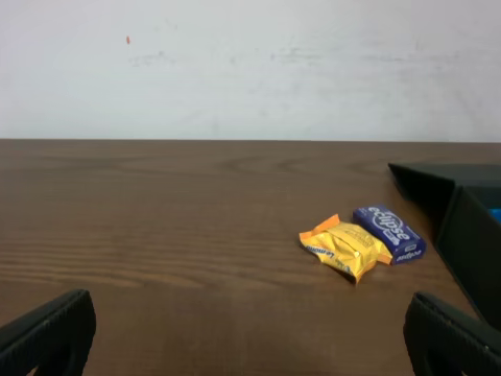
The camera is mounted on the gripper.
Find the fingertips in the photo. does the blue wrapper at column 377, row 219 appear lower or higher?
higher
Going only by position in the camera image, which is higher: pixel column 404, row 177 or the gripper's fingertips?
pixel column 404, row 177
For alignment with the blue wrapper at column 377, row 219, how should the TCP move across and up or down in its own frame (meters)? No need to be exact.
right by 0.14 m, down by 0.12 m
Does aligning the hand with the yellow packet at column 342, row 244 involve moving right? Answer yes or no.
yes
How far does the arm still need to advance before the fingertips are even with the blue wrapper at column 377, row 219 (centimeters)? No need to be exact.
about 24 cm
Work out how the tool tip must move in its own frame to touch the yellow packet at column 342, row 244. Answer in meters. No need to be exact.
right by 0.09 m, down by 0.12 m, forward by 0.20 m
